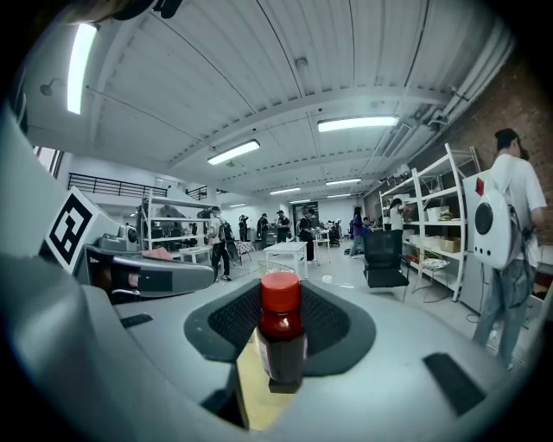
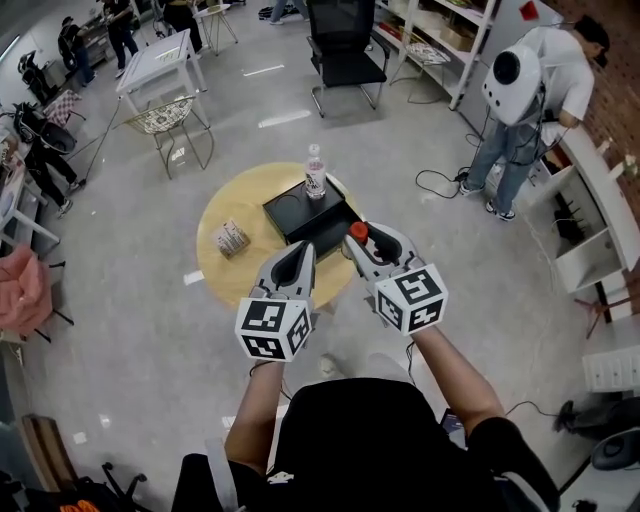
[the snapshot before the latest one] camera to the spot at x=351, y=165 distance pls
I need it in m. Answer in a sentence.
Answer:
The range from the camera to the spot at x=351, y=165 is 3.66 m.
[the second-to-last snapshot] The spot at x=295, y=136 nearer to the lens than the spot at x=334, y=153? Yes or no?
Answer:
yes
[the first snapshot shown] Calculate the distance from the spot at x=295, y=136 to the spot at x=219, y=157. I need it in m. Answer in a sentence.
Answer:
The spot at x=295, y=136 and the spot at x=219, y=157 sit about 1.56 m from each other.
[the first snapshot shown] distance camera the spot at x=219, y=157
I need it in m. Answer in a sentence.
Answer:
The camera is separated from the spot at x=219, y=157 by 2.29 m.
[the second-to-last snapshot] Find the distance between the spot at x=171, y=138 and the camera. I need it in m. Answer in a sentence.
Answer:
The estimated depth of the spot at x=171, y=138 from the camera is 1.88 m.
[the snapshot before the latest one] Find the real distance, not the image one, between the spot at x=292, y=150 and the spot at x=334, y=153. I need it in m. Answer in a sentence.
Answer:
A straight line from the spot at x=292, y=150 to the spot at x=334, y=153 would be 1.13 m long.
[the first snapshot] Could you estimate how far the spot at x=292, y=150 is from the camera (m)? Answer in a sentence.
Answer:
Along the camera's viewing axis, the spot at x=292, y=150 is 2.93 m out.
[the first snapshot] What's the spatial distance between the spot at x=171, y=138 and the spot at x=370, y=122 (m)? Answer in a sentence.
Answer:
The straight-line distance between the spot at x=171, y=138 and the spot at x=370, y=122 is 3.44 m.
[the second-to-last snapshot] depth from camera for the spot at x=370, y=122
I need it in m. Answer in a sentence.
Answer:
The spot at x=370, y=122 lies at roughly 1.38 m from the camera.
